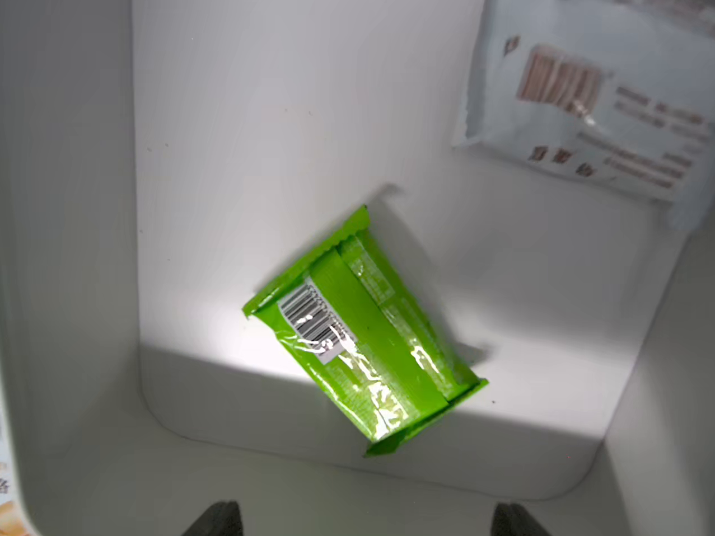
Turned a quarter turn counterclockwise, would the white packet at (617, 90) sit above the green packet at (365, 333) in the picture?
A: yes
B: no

A

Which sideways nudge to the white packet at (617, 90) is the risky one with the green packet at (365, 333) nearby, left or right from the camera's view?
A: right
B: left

B

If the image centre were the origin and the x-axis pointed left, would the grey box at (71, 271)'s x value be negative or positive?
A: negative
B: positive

B

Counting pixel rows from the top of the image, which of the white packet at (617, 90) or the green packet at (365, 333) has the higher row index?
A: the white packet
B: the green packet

B

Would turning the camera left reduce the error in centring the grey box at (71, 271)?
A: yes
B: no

A

